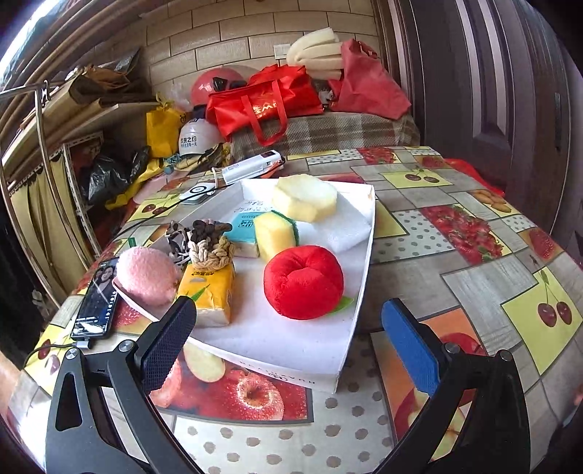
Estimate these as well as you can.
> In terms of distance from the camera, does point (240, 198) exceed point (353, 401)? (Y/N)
Y
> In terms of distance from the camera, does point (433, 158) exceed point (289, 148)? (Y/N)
N
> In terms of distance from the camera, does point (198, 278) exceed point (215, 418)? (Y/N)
Y
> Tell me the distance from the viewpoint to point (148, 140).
76.4cm
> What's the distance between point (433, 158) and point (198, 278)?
68.0cm
